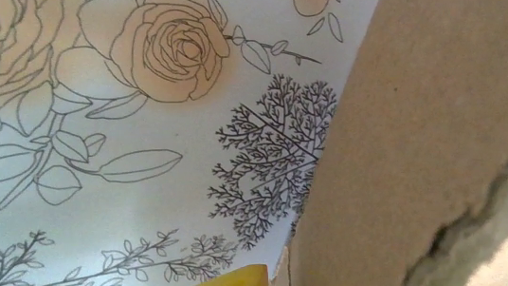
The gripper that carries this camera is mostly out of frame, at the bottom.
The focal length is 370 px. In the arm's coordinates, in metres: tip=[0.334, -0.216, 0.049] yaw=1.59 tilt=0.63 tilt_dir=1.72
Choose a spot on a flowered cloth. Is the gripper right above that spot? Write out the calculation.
Flowered cloth: at (131, 154)
Going straight down, the gripper lands at: (239, 222)
Gap right in the picture: about -0.027 m
Gap up in the picture: about 0.032 m
Picture right, in the arm's axes = (cos(yaw), sin(yaw)) = (cos(1.59), sin(1.59)) = (-0.019, 1.000)
Picture up, in the arm's axes = (-sin(yaw), cos(yaw)) = (-1.000, -0.019)
Move = gap right * picture right + gap up * picture up = -0.027 * (-0.019, 1.000) + 0.032 * (-1.000, -0.019) = (-0.031, -0.028) m
New position = tip + move = (0.334, -0.216) + (-0.031, -0.028) = (0.303, -0.244) m
Distance to move = sqrt((-0.031)^2 + (-0.028)^2) = 0.042 m
Lined up (within 0.02 m)? 0.042 >= 0.02, so no
